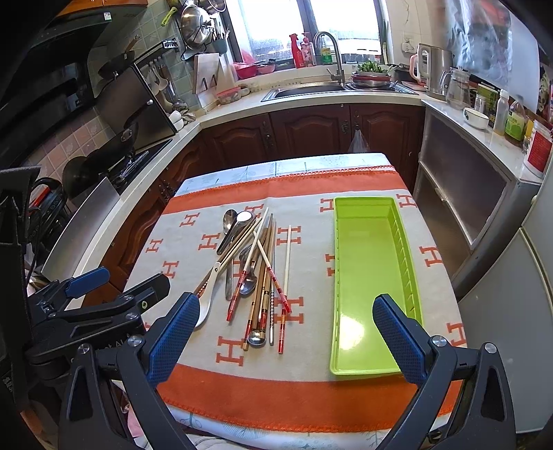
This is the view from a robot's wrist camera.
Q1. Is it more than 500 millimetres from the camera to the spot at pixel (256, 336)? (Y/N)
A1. N.

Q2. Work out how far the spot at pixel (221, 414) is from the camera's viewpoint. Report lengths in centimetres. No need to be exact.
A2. Around 21 centimetres.

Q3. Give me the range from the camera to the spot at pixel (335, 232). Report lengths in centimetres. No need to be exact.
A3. Around 33 centimetres.

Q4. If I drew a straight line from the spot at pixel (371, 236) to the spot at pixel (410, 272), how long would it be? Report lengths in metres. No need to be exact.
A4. Around 0.12 metres.

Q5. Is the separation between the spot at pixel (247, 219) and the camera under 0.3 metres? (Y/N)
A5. N.

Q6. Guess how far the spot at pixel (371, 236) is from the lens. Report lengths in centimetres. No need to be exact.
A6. Around 37 centimetres.

